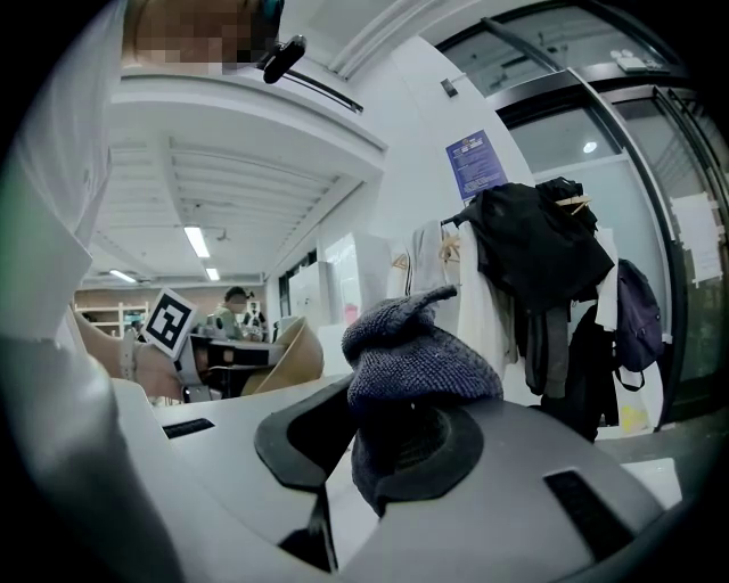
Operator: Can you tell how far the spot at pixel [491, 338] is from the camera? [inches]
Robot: 21.5 inches
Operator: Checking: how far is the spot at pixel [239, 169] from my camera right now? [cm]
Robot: 128.5 centimeters
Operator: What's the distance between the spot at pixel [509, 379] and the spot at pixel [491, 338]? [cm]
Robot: 51.9 centimeters
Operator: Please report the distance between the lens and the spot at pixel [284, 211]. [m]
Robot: 2.260 meters
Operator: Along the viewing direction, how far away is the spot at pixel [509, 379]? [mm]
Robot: 755 millimeters
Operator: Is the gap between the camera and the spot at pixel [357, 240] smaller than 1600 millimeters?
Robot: Yes
